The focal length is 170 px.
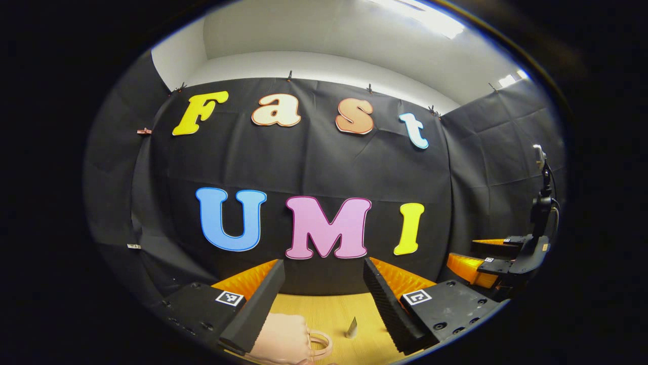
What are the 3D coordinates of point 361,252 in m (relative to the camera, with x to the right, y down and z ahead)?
(0.157, 0.317, 0.604)

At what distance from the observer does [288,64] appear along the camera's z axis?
1255 mm

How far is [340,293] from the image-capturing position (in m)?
0.59

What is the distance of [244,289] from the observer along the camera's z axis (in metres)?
0.07

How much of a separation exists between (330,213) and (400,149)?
468 mm

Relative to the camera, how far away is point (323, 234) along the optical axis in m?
0.59

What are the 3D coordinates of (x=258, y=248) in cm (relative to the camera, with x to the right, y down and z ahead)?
(-25.2, 27.9, 55.3)

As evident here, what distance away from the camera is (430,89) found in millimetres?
1574

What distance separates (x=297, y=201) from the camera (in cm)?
59.2

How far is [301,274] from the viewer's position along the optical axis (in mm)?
575

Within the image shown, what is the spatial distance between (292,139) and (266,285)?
0.60 m

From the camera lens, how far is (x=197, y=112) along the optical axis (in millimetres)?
560

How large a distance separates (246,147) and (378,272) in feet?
2.10

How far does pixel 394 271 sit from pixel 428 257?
2.727 ft
